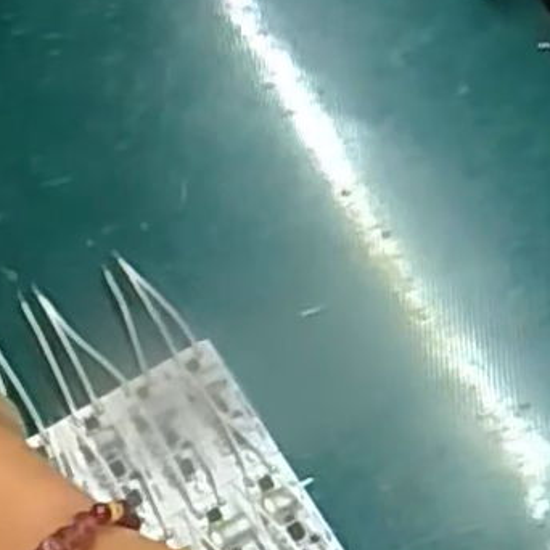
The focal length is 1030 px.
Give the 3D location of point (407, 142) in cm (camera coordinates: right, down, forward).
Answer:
(5.0, -5.0, 38.0)

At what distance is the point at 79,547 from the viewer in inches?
10.06

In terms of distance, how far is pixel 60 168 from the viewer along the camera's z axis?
1.265ft

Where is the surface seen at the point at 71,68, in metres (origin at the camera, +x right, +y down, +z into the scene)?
(-0.080, -0.082, 0.410)

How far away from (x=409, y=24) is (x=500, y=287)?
0.400 feet

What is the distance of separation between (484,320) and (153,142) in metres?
0.143

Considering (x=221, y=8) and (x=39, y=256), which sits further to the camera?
(x=221, y=8)

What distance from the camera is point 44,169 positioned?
1.266 ft

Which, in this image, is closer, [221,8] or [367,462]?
[367,462]

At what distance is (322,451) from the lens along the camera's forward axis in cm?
32.4

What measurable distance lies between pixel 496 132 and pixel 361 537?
0.158 meters

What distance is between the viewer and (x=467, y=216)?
36.0 centimetres

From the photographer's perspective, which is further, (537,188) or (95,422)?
(537,188)

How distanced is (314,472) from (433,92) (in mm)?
156

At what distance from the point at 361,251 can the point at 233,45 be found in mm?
105

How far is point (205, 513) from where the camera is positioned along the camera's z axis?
31.4 cm

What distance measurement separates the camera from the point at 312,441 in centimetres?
32.7

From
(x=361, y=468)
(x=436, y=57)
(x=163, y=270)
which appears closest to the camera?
(x=361, y=468)

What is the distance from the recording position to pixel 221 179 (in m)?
0.380

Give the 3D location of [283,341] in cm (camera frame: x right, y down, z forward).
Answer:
(0.3, 2.2, 34.6)

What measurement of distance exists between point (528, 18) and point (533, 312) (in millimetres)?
131

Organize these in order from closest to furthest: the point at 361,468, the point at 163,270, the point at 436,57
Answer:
the point at 361,468, the point at 163,270, the point at 436,57

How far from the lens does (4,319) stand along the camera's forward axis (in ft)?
1.166
